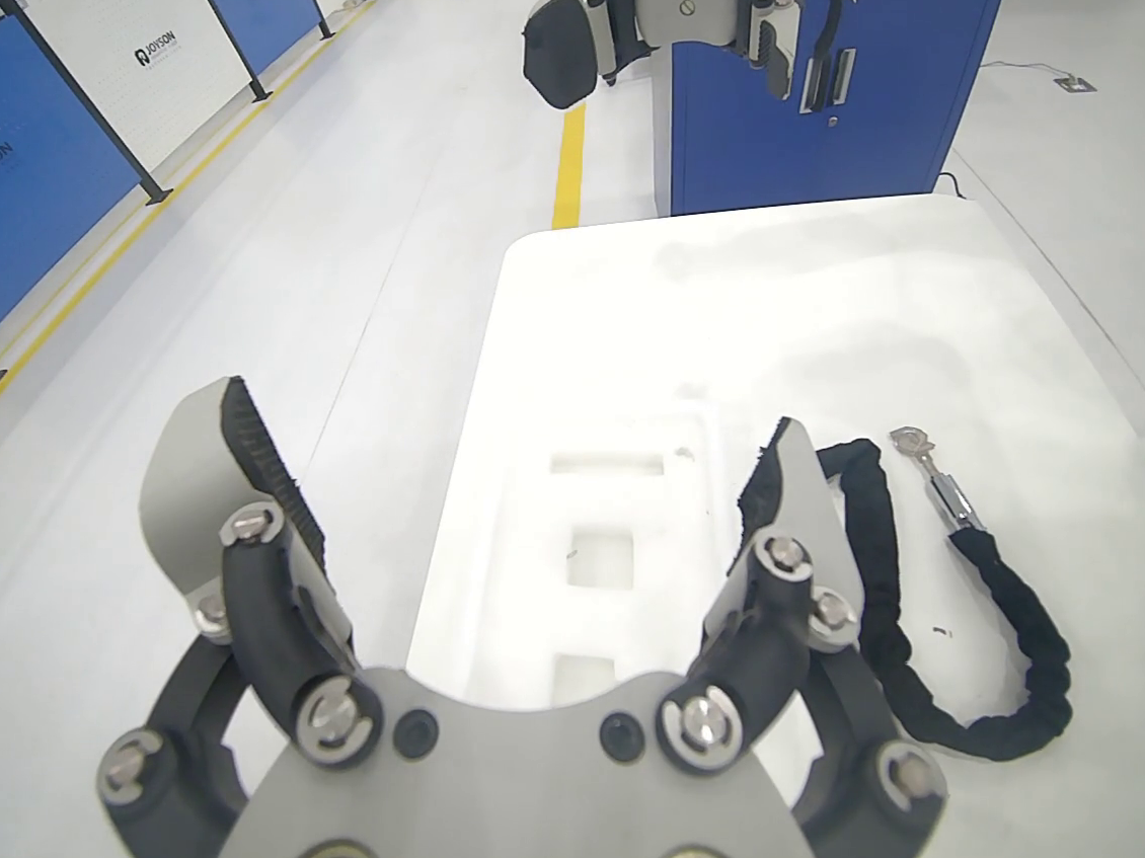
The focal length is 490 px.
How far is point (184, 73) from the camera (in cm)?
291.7
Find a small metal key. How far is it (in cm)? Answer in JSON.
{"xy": [943, 491], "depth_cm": 37.0}
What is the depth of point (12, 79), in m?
1.976
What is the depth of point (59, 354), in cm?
198.4
